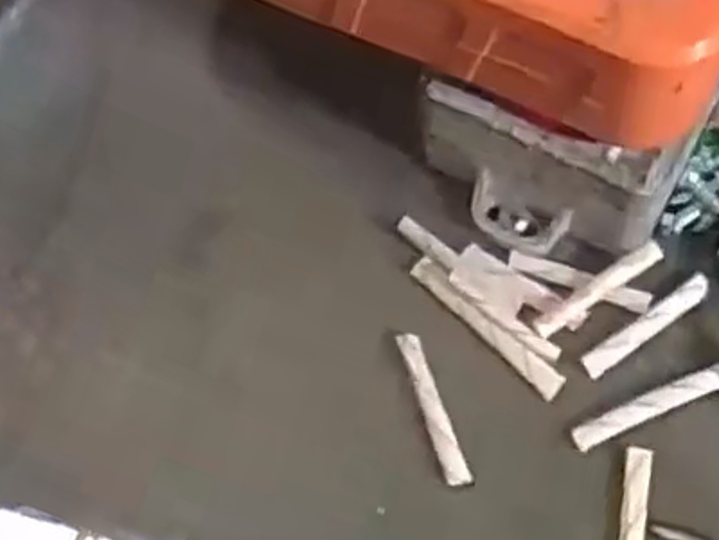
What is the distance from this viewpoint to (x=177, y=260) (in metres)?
0.239

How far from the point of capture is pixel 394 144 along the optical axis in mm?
242

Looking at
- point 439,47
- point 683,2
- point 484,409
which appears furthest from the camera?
point 484,409

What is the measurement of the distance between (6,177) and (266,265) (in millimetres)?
59

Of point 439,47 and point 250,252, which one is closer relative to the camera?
point 439,47

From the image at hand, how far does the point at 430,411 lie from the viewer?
0.221m

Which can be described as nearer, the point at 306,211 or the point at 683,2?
the point at 683,2

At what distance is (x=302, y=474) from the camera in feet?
0.721

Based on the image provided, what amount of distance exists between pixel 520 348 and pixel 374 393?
0.030 m

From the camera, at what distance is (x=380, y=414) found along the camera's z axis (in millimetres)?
224

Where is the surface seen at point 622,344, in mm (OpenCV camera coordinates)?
(52, 15, 224)

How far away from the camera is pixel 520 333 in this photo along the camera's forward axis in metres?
0.224

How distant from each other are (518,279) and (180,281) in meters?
0.069

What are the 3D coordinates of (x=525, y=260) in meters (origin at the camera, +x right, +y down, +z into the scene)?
(0.034, -0.002, 0.229)

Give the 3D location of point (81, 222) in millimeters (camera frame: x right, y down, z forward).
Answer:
(-58, -10, 243)

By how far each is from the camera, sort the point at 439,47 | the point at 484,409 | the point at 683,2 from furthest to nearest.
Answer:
the point at 484,409 > the point at 439,47 > the point at 683,2

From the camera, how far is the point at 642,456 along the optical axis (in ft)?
0.709

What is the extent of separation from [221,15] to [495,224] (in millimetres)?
78

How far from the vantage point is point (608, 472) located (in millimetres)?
216

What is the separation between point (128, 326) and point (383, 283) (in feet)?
0.171

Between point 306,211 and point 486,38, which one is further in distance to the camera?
point 306,211

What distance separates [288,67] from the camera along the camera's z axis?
24.8 centimetres

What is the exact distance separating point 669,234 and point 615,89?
5.8 centimetres
